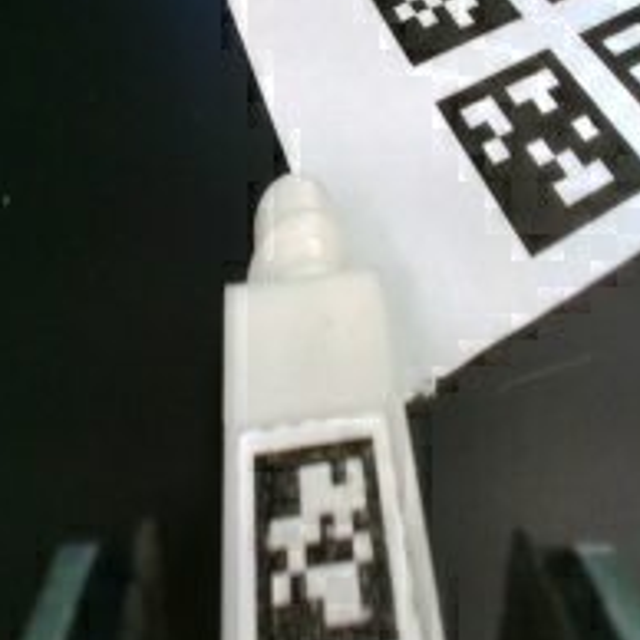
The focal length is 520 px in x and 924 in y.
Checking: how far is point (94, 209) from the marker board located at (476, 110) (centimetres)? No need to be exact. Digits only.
12
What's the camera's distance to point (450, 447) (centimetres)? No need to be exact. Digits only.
12
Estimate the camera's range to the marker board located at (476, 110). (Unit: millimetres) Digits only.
171
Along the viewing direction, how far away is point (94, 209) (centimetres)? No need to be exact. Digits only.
15
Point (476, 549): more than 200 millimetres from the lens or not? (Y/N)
N
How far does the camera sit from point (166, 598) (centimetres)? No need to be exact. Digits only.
10
